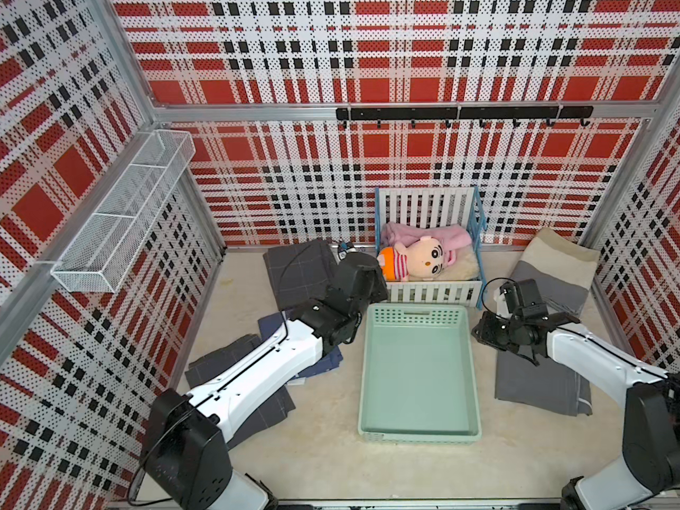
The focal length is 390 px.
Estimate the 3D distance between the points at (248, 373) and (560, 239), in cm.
105.2
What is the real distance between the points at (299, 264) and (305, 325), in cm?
64.9
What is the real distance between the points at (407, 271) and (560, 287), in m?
0.461
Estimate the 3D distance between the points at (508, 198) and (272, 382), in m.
0.925
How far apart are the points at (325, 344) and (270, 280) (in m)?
0.637
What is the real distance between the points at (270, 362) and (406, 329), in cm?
56.2
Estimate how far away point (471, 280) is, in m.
1.055
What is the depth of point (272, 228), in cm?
124.0
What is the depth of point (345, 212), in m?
1.203
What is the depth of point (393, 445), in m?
0.849
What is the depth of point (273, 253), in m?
1.206
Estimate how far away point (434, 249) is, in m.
1.002
